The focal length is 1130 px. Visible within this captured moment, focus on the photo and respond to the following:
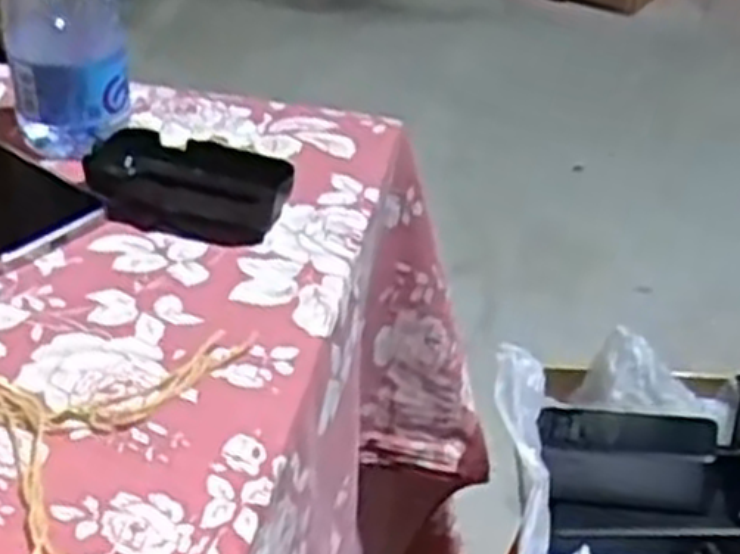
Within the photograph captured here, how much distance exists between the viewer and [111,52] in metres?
0.66

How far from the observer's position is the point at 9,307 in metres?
0.55

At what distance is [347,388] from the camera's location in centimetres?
60.2

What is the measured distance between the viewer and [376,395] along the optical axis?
2.681 feet

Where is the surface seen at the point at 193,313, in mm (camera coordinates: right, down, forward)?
(-86, 18, 553)

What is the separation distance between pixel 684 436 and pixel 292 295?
37.1 centimetres

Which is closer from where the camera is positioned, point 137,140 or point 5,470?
point 5,470

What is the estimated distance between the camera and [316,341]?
0.54m

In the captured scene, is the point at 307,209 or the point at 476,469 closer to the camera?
the point at 307,209

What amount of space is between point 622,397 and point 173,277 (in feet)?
1.30

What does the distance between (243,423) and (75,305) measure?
0.389 ft

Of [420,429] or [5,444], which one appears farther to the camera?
[420,429]

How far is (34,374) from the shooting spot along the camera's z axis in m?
0.51

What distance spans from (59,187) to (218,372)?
0.19 metres

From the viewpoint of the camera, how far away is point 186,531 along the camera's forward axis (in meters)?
0.44

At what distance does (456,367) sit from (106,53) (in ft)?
1.06

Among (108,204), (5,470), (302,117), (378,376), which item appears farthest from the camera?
(378,376)

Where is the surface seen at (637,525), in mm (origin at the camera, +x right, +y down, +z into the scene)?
(190, 176, 792)

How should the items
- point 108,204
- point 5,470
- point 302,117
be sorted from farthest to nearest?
1. point 302,117
2. point 108,204
3. point 5,470

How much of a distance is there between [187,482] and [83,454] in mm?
47

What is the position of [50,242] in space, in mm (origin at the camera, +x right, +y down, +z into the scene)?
(-165, -18, 593)

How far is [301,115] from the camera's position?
71.5 centimetres

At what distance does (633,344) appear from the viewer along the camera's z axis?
0.82 metres
